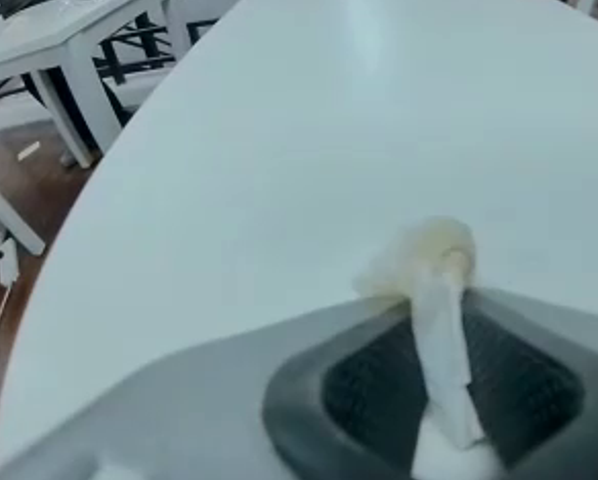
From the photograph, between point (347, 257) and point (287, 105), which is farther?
point (287, 105)

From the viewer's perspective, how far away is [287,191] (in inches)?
6.28

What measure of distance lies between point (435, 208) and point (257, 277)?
8.4cm

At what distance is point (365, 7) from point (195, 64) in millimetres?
236

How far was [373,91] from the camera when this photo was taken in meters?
0.201

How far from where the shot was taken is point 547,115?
0.153 metres

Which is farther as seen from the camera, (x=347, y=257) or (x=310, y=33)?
(x=310, y=33)

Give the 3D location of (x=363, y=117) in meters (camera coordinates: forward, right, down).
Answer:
(0.184, 0.038, -0.076)

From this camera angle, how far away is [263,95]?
0.217m

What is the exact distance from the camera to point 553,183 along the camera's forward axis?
124 millimetres

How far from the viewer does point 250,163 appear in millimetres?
176

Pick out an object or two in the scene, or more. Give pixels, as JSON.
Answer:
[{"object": "tissue", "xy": [422, 269]}]

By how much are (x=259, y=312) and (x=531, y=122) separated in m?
0.196

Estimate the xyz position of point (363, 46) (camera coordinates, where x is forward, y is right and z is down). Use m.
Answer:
(0.250, 0.050, -0.179)

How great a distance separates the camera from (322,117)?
0.624ft

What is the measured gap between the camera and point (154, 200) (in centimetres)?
17.1

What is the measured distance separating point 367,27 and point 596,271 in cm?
31.9

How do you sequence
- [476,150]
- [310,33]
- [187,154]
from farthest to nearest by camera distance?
[310,33] > [187,154] > [476,150]
